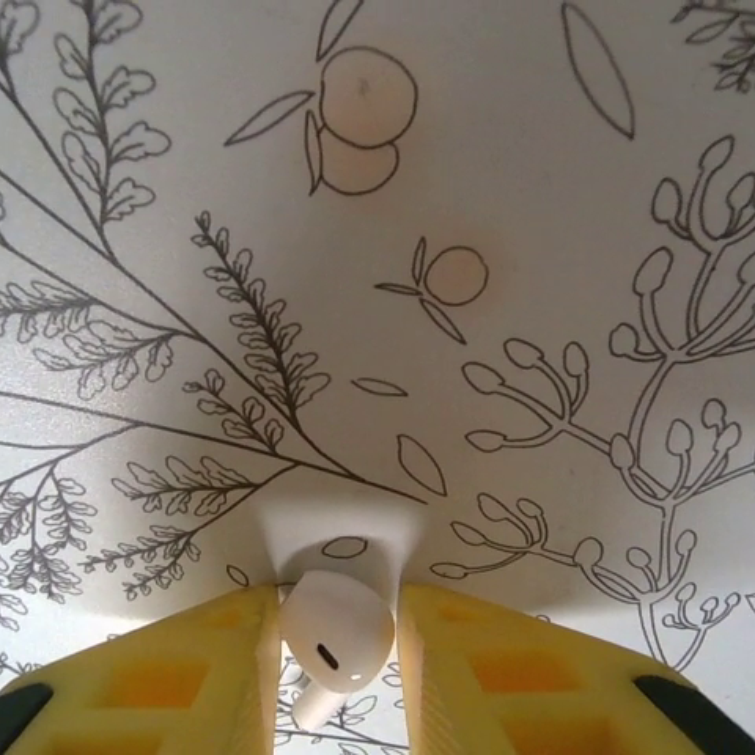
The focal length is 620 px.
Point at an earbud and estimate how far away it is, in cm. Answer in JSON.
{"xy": [335, 622], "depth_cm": 8.5}
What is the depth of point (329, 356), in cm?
7.1
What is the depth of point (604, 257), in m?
0.066
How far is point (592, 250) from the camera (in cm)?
6.5
